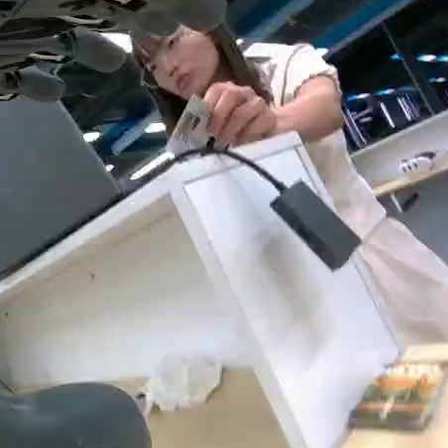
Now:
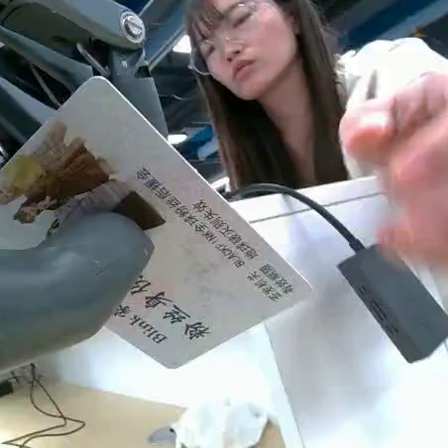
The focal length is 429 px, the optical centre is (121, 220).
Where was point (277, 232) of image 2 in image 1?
[213, 187]
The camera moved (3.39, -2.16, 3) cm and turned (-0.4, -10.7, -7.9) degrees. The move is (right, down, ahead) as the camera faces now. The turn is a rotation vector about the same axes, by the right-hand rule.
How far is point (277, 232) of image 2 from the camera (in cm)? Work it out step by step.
Same point in image 1: (213, 187)
Lens distortion: small
Corrected for the turn = (213, 187) rotated by (0.4, 10.7, 7.9) degrees = (305, 201)
Parallax in y = 201 - 232 = -31 px
Pixels from centre = 201 - 220 = -19 px
Depth = (focal length * move down - pixels from centre * move ahead) / parallax = (429 * (-2.16) - (-19) * 3) / (-31) = (-926.64 - (-57)) / (-31) = -869.64 / (-31) = 28.1 cm
